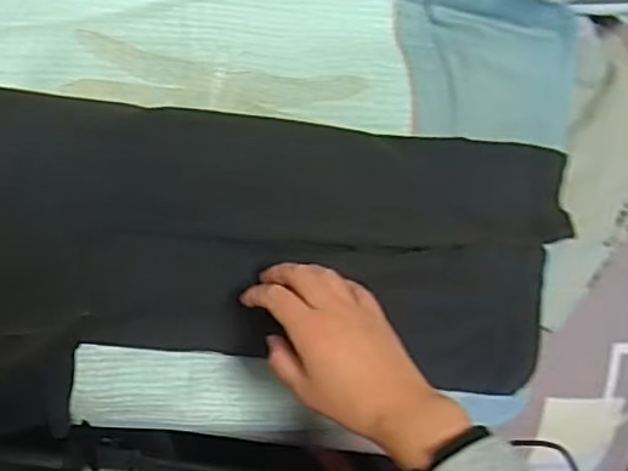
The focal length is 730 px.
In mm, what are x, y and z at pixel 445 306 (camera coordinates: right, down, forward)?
(108, 61, 664)

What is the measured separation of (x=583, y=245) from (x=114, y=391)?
48.9 centimetres

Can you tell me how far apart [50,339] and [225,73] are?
279 millimetres

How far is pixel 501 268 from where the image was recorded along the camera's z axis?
67.7 cm

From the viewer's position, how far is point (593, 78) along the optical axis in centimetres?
77.9

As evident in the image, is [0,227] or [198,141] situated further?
[198,141]

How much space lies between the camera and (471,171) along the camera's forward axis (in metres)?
0.675

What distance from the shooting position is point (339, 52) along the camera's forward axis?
69.2cm

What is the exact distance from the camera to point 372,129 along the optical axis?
0.673 metres

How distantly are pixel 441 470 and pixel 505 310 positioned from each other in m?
0.252

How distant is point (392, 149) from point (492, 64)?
0.134 m

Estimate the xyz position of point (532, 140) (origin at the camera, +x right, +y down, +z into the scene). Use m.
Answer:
(0.192, -0.087, 0.716)

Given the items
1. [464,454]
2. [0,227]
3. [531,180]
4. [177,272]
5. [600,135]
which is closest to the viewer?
[464,454]

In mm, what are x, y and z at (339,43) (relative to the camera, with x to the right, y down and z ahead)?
(20, -179, 697)

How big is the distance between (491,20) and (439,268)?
9.80 inches

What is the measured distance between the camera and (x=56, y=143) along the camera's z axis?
0.561 metres

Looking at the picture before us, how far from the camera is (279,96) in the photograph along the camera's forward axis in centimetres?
66.4

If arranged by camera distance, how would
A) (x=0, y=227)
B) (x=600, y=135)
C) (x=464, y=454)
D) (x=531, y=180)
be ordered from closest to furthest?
(x=464, y=454) → (x=0, y=227) → (x=531, y=180) → (x=600, y=135)

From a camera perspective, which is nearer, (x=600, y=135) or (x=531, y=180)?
(x=531, y=180)

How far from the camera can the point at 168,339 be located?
0.629 m

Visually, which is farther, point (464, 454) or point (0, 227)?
point (0, 227)

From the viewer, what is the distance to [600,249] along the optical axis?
79.8 centimetres

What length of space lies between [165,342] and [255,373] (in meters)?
0.093
